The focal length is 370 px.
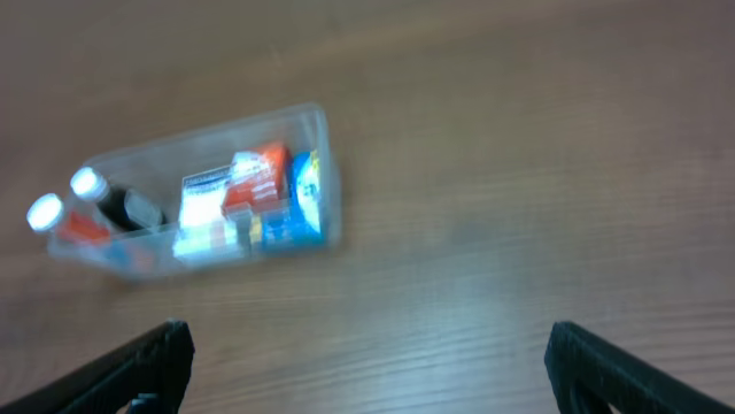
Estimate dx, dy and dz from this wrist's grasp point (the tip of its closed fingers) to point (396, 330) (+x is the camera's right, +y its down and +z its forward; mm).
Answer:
(32, 87, 268)

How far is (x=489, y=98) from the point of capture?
0.500 meters

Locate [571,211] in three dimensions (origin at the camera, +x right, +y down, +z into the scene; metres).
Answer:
(0.216, 0.006, 0.386)

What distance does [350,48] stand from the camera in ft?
2.097

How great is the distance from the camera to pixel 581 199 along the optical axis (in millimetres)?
390

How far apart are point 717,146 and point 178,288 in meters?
0.619

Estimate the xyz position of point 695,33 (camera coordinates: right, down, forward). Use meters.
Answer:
(0.425, -0.220, 0.475)

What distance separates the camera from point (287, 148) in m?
0.457

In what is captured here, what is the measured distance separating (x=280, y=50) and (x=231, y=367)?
0.549 metres

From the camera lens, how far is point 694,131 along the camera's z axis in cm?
40.1

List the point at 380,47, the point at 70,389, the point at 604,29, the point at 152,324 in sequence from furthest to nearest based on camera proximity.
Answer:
the point at 380,47 > the point at 604,29 > the point at 152,324 > the point at 70,389

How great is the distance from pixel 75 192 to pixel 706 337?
0.643 metres

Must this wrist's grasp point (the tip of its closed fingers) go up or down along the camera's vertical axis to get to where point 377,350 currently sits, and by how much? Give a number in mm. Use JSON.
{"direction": "down", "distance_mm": 104}

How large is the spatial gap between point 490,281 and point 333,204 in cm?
20.2

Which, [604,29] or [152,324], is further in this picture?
[604,29]

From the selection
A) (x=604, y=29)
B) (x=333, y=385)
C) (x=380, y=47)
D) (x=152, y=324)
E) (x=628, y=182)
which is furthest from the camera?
(x=380, y=47)

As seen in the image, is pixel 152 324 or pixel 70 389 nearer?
pixel 70 389

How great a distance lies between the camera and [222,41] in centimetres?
68.5

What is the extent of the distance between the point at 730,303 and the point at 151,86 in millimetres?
898

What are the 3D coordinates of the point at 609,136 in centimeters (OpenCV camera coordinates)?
(28.1, -7.9, 42.4)

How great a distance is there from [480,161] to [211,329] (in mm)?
364

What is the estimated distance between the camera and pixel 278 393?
0.357 meters

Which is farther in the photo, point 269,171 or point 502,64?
point 502,64

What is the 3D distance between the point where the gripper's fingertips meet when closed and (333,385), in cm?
28.9

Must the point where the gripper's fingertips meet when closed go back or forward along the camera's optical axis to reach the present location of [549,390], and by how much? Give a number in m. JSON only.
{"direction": "forward", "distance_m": 0.212}

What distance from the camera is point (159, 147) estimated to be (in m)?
0.452

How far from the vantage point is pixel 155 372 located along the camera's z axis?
0.081 meters
